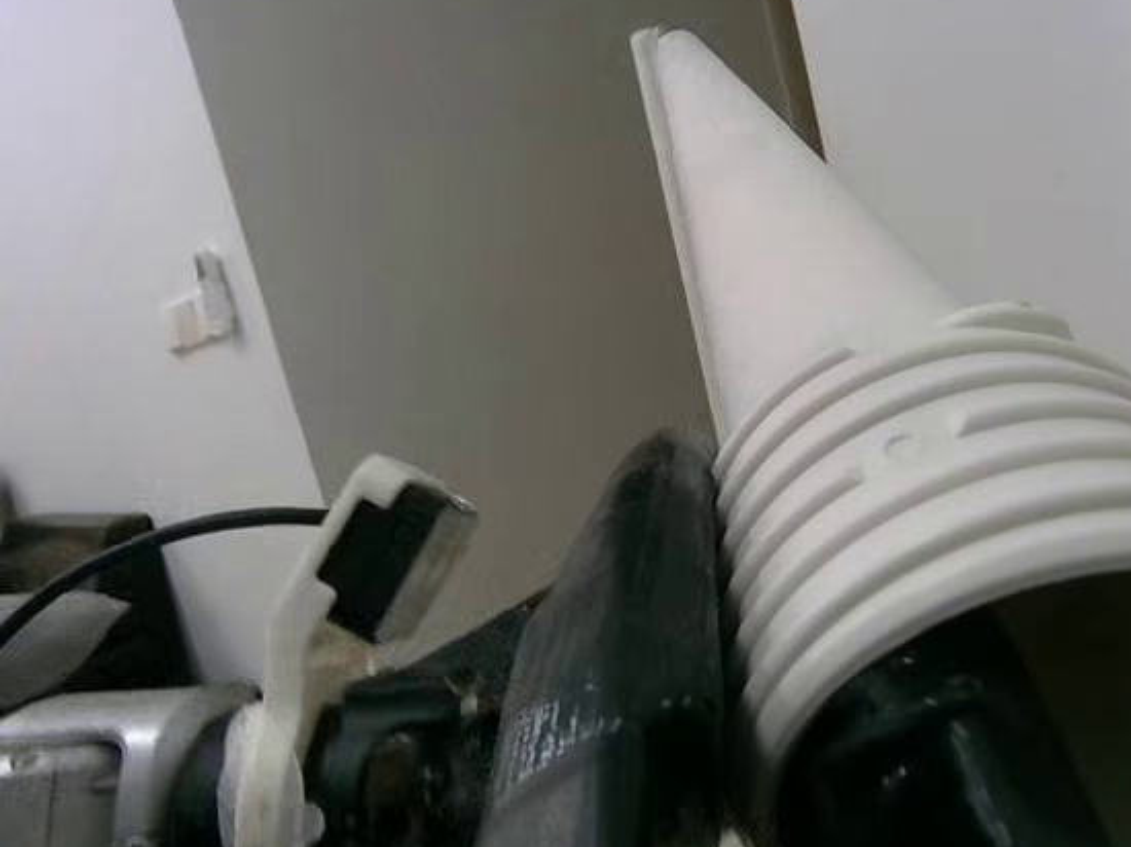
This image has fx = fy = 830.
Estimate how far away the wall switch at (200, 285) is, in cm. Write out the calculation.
True size ≈ 11.1 cm
Edges: (198, 254), (204, 344)
Size in the image = √((204 − 198)² + (344 − 254)²) = 90 px
Distance from the camera = focal length × true size ÷ size in the image = 830 × 11.1 ÷ 90 = 102.4 cm
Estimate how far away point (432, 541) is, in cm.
19.8
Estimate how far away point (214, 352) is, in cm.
100.5
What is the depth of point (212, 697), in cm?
19.8
